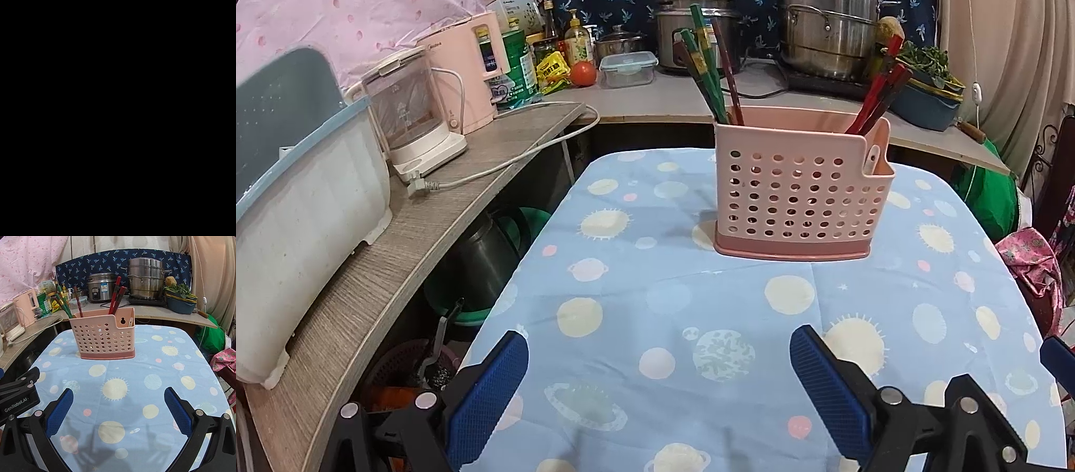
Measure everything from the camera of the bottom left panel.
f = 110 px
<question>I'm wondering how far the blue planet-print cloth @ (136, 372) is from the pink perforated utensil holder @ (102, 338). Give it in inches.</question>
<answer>5.3 inches</answer>
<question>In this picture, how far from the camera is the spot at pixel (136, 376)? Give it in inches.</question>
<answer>11.6 inches</answer>
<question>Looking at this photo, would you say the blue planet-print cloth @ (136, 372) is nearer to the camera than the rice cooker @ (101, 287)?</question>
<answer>yes</answer>
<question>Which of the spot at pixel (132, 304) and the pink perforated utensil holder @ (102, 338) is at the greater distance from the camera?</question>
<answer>the spot at pixel (132, 304)</answer>
